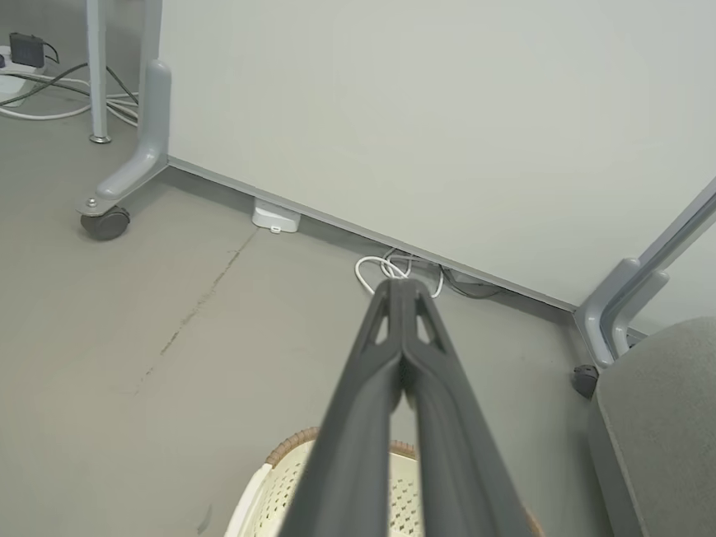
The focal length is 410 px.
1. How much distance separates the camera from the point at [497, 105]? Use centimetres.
63.0
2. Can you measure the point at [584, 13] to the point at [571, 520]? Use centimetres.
75.2
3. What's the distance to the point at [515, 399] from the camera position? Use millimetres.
710
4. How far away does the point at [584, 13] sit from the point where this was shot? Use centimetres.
53.0
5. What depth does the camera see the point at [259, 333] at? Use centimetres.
65.5
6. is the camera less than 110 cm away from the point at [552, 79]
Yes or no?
yes
